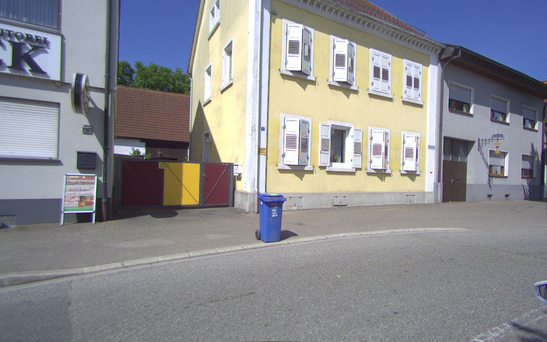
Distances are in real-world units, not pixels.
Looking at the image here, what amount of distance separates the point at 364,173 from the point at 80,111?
961 cm

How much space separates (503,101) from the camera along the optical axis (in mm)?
17025

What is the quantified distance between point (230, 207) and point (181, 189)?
1.69m

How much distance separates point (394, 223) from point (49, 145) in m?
8.81

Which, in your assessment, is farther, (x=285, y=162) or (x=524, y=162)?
(x=524, y=162)

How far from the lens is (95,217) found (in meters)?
6.90

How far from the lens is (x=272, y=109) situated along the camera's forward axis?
30.9 feet

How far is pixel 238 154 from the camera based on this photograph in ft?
31.7

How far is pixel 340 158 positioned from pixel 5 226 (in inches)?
429

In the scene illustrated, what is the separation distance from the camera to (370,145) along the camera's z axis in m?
11.6

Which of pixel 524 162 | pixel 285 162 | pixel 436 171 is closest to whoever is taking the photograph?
pixel 285 162

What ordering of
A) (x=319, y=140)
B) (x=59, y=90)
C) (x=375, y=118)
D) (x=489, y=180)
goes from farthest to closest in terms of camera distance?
1. (x=489, y=180)
2. (x=375, y=118)
3. (x=319, y=140)
4. (x=59, y=90)

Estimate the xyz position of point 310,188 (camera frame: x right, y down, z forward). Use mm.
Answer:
(1277, 527, 10182)

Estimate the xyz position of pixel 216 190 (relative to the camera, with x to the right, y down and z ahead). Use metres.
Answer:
(-2.08, 0.59, 9.77)

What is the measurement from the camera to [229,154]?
1053 centimetres

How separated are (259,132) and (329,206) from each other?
149 inches

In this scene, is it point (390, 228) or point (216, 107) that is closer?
point (390, 228)

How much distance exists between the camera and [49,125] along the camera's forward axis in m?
6.46

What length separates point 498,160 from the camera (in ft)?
55.7

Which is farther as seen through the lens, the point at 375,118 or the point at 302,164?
the point at 375,118

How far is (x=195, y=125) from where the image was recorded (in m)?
15.7

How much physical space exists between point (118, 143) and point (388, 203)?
77.9 feet

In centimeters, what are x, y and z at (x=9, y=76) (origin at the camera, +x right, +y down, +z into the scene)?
(-577, -202, 609)
